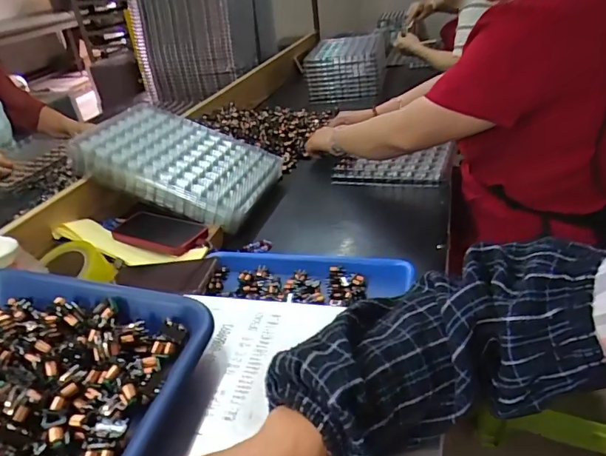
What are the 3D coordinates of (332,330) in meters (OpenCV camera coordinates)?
(0.018, 0.063, 0.286)

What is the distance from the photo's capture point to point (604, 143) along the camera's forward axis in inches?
28.81

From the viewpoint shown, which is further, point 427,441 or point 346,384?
point 427,441

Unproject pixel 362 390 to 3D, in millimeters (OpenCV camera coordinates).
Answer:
(33, 89, 254)

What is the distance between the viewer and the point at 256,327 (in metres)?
0.421

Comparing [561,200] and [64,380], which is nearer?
[64,380]

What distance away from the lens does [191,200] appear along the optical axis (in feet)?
2.658

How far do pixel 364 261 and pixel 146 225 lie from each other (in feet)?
1.382

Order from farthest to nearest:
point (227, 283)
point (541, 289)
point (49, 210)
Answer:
point (49, 210) > point (227, 283) > point (541, 289)

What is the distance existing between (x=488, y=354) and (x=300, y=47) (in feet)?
5.966

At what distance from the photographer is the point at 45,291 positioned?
16.90 inches

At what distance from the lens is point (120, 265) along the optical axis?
2.440 ft

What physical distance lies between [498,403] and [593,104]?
582 mm

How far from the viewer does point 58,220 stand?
824 mm

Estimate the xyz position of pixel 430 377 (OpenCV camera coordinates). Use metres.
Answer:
(0.080, 0.093, 0.289)

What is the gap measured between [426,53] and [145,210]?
1.314 metres

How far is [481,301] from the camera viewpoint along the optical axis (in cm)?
29.5

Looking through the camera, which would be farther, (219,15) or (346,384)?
(219,15)

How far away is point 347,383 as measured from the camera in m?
0.247

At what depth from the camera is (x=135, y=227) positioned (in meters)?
0.864

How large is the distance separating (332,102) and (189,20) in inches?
20.19

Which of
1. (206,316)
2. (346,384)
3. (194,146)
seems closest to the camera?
(346,384)

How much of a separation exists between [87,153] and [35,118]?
0.809 m
